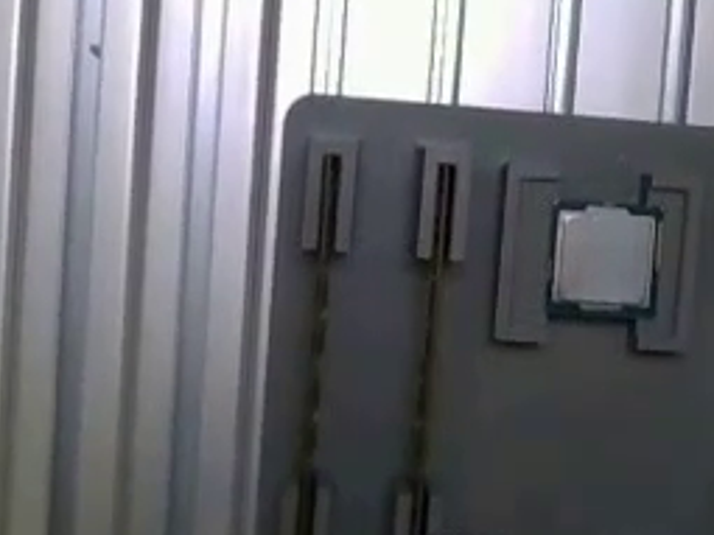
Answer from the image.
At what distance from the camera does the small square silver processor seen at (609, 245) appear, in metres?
0.356 metres
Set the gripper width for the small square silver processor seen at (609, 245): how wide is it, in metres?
0.033 metres
